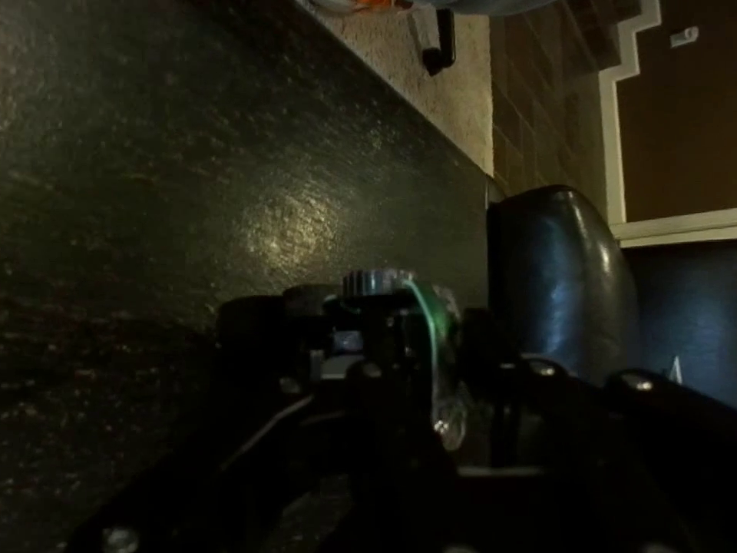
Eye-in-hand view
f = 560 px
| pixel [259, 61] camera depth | 0.218 m |
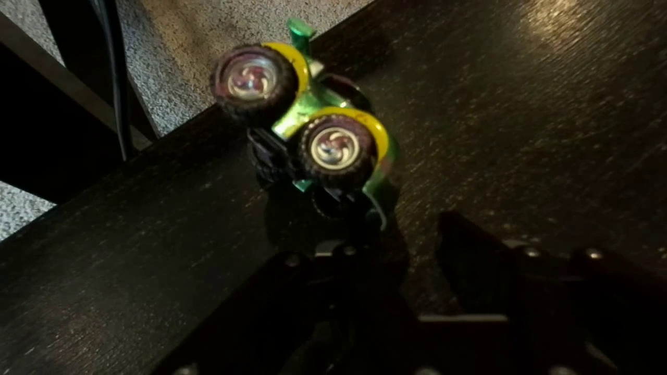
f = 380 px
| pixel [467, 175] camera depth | 0.181 m |
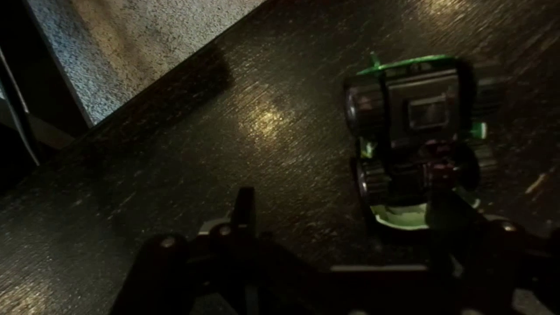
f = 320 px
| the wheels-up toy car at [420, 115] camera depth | 0.135 m |
